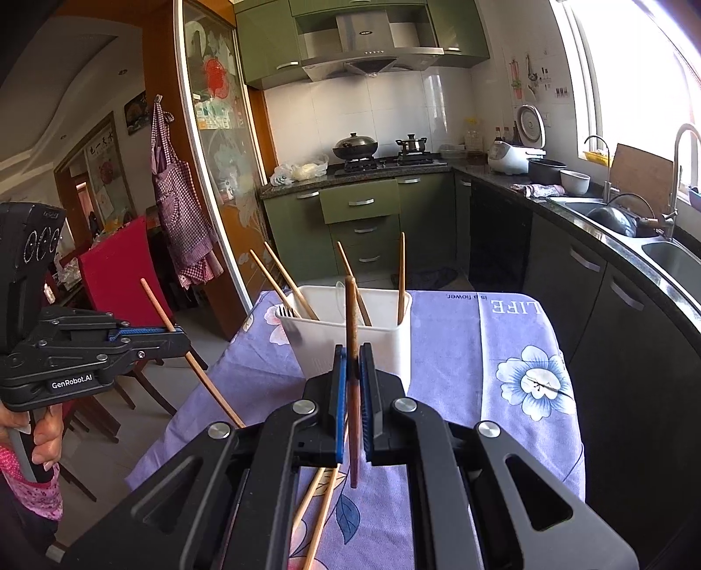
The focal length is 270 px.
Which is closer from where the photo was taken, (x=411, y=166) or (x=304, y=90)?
(x=411, y=166)

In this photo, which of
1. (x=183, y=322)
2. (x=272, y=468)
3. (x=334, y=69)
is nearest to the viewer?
(x=272, y=468)

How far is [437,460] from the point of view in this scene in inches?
2.16

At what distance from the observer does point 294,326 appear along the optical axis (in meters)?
0.286

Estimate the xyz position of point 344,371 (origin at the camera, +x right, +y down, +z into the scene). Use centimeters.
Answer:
(-0.2, 3.2, 10.2)

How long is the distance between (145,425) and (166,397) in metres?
0.242

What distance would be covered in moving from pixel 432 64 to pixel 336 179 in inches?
48.31

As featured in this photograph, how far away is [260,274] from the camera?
160.1 cm

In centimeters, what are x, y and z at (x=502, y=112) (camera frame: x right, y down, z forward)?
(109.3, -125.3, 137.8)

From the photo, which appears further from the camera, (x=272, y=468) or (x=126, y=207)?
(x=126, y=207)

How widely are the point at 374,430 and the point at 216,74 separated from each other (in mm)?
1779

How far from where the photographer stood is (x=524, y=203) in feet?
2.626

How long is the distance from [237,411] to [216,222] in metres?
1.016

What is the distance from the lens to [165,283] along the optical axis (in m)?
2.086

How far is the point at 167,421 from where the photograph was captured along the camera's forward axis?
1.120m

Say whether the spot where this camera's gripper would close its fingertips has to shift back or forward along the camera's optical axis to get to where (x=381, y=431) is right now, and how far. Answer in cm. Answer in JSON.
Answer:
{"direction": "back", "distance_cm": 5.8}

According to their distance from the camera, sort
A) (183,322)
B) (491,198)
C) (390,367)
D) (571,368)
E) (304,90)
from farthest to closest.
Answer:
(183,322)
(304,90)
(491,198)
(571,368)
(390,367)

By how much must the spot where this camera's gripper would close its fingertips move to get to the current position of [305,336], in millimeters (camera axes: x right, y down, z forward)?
(-48, 15, 160)

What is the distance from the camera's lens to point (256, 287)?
1.531 metres

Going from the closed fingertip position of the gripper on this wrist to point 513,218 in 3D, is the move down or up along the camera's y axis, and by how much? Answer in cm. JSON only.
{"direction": "up", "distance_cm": 32.7}

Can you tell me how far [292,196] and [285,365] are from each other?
1420 millimetres

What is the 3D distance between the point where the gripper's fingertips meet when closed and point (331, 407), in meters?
0.048

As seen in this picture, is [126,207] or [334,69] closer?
[334,69]

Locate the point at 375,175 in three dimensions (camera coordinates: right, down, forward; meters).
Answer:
(0.163, -0.694, 1.534)

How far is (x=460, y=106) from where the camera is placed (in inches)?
67.48

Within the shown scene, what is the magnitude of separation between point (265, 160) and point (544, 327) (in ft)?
6.578

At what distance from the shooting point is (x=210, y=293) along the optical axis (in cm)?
142.7
